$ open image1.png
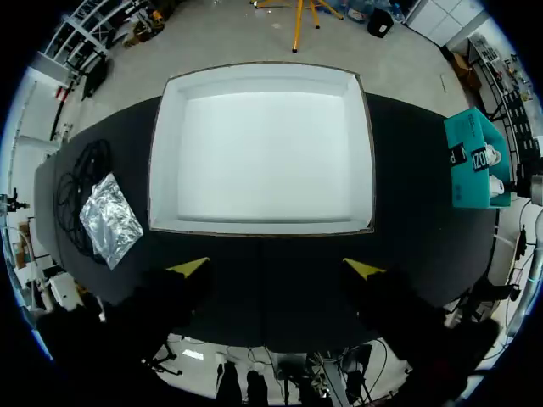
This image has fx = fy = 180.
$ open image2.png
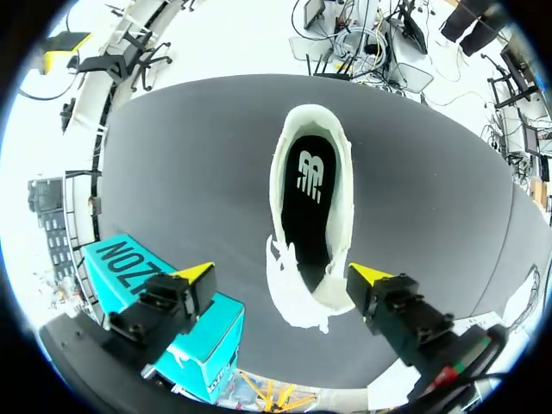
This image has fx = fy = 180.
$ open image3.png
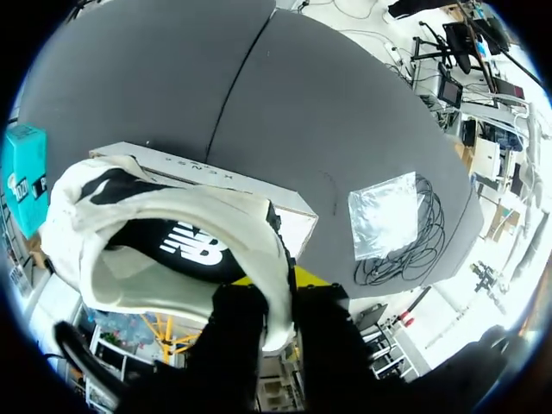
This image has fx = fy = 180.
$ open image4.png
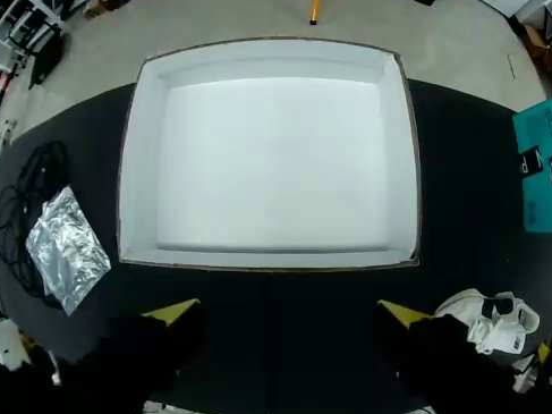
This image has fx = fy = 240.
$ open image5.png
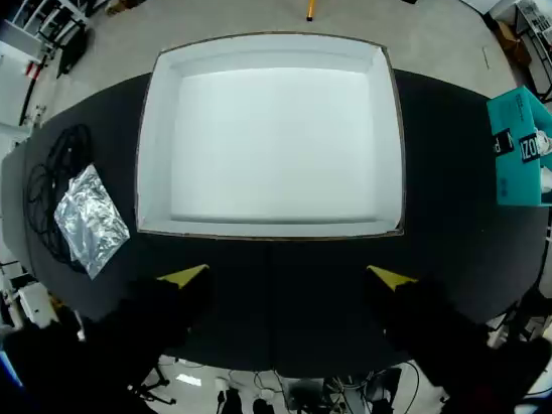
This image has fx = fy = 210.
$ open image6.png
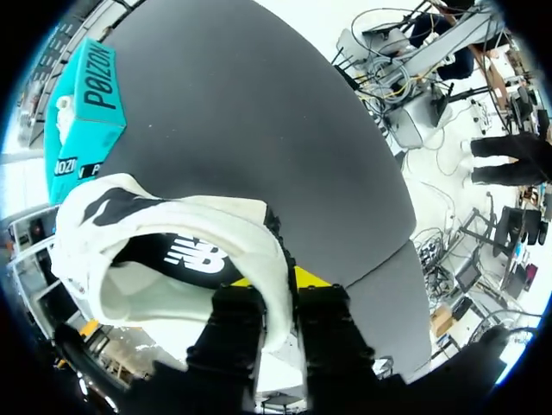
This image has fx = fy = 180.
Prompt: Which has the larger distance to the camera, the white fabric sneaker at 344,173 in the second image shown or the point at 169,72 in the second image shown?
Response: the point at 169,72 in the second image shown

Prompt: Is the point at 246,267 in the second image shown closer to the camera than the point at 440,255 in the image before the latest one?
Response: yes

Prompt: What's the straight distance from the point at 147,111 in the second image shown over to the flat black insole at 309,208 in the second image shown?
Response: ~44.3 cm

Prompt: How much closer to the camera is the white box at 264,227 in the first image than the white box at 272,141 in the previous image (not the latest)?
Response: 6.9 cm

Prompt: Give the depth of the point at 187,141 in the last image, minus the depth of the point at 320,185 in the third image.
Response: -7.4 cm

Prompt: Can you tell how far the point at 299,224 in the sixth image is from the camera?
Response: ~31.1 cm

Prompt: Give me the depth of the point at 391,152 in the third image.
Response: ~36.4 cm

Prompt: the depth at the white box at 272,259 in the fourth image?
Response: ~27.1 cm

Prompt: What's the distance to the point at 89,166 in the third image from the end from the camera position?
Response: ~37.7 cm

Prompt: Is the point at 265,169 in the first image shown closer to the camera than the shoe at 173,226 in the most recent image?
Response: no

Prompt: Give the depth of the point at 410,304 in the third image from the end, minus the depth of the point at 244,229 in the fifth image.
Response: 6.3 cm

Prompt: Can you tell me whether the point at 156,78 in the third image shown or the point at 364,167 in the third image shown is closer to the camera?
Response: the point at 156,78 in the third image shown

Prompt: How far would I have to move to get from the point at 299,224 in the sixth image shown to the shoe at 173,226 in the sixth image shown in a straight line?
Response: ~24.5 cm

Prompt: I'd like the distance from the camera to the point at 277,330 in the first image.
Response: ~36.1 cm

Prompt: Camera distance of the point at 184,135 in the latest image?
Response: ~28.4 cm

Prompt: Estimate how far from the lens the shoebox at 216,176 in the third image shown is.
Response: ~25.9 cm

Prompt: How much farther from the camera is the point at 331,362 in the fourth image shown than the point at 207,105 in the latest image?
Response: 6.4 cm

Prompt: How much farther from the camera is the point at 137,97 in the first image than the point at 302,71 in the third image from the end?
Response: 19.4 cm

